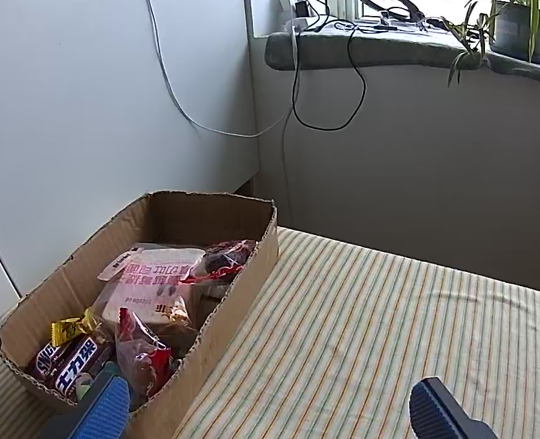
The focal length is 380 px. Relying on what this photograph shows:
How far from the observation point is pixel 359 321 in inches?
12.70

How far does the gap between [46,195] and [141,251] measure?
0.174 m

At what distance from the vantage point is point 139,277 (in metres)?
0.317

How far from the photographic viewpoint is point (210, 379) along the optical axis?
0.279 metres

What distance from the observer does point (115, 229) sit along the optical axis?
0.391 meters

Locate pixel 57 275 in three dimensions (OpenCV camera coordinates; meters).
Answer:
(-0.200, 0.047, 0.317)

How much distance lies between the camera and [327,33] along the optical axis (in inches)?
27.12

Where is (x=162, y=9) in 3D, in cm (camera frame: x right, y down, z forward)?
(-16.4, -33.6, 52.0)

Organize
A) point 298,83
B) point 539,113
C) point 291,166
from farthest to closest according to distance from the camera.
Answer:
point 291,166
point 298,83
point 539,113

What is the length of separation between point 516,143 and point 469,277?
1.316 ft

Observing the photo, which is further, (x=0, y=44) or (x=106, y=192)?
(x=106, y=192)

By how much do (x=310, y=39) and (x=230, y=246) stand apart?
54.6 cm

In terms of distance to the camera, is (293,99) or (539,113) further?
(293,99)

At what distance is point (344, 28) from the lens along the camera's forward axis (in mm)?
729

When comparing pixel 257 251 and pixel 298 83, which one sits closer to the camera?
pixel 257 251

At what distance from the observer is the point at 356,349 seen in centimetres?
29.6

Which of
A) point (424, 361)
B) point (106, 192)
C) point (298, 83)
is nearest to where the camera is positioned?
point (424, 361)

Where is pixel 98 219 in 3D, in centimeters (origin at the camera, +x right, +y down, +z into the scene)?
(-24.0, -0.6, 49.8)

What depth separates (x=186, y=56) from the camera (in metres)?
0.598

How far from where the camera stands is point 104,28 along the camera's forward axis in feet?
1.422

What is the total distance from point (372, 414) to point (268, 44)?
707 millimetres

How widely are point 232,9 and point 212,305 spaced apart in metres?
0.602

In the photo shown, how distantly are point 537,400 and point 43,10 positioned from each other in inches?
24.87
